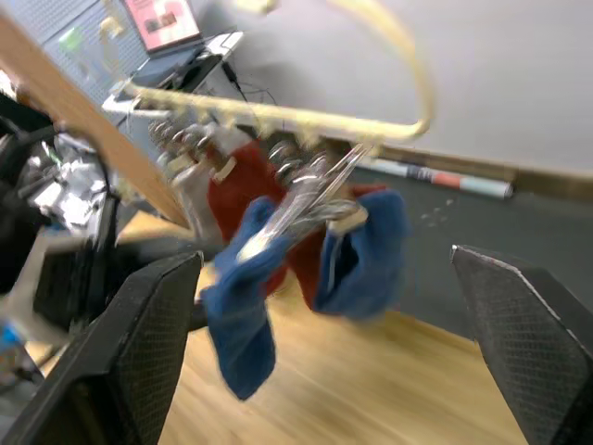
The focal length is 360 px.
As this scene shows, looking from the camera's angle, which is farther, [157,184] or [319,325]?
[157,184]

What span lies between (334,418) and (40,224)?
0.288 meters

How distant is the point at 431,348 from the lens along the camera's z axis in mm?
335

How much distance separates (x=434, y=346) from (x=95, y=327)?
0.332 metres

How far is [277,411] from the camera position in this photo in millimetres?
360

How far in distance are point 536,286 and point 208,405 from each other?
0.396 metres

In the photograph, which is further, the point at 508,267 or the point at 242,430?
the point at 242,430

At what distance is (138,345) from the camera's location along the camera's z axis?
2.57 inches

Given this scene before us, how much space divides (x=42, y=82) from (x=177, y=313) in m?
0.505

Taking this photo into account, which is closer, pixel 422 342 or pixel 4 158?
pixel 4 158

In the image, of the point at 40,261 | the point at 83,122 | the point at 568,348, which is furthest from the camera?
the point at 83,122

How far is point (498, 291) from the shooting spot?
8.2 cm

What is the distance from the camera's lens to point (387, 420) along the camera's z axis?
0.315 meters

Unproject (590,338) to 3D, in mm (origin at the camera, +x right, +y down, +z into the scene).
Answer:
(50, 20, 60)

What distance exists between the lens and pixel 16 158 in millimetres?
187

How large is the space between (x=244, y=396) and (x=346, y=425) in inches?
6.06

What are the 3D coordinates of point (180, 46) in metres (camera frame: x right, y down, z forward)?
(-0.431, -0.645, 1.324)

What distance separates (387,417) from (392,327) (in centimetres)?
8.2

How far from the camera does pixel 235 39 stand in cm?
113.3

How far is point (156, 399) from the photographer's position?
0.239 ft

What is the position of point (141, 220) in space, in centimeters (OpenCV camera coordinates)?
(-29.5, -0.2, 68.3)

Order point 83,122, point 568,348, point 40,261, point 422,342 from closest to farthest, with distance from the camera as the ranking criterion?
point 568,348 < point 40,261 < point 422,342 < point 83,122

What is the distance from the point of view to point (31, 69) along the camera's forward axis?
0.437 m
